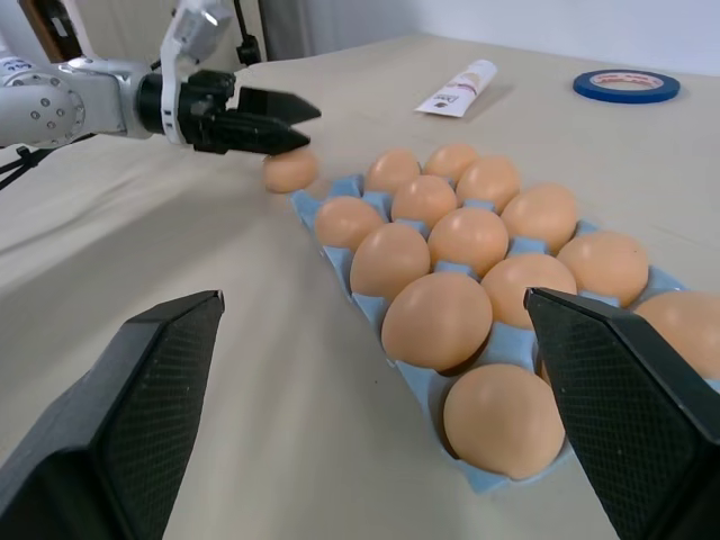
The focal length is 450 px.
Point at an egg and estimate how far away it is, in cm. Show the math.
Position in the image: (501, 416)
Opposite edges: (487, 471), (521, 369)
Apparent span = √((521 − 487)² + (471 − 369)²) = 108 px
Physical span ≈ 3.8 cm
Depth = focal length × physical span ÷ apparent span = 450 × 3.8 ÷ 108 = 15.8 cm
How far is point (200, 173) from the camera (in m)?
0.435
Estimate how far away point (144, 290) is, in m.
0.290
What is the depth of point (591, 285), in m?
0.209
